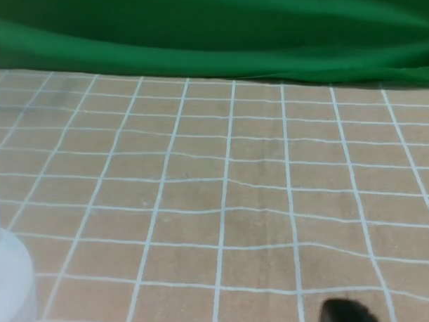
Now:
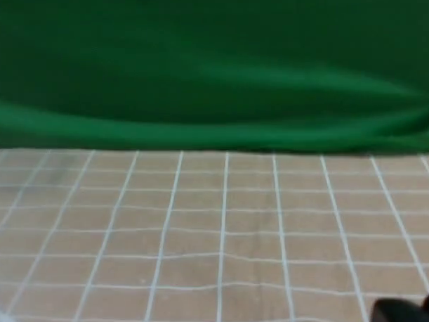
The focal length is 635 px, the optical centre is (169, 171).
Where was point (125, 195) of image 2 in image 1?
[128, 119]
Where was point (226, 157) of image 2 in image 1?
[233, 86]
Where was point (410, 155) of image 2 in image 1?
[422, 89]
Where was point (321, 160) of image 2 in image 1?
[331, 91]
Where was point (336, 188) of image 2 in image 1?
[345, 119]
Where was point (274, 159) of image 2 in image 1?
[282, 88]
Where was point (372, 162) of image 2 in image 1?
[382, 94]
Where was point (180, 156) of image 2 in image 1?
[185, 83]
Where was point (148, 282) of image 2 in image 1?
[150, 205]
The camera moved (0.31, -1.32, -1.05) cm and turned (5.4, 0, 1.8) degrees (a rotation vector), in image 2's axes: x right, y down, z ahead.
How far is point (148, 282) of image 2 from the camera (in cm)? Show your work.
Same point in image 1: (150, 205)
Lens distortion: small
Without the rotation = (150, 205) rotated by (-5.4, 0, -1.8) degrees = (152, 266)
Parallax in y = 266 - 282 = -16 px
Pixels from centre = 266 - 171 = 95 px
Depth = (focal length · move down - pixels from centre · move ahead) / parallax = (635 · (-1.32) - 95 · (-1.05)) / (-16) = (-838.2 - (-99.75)) / (-16) = -738.45 / (-16) = 46.2 cm
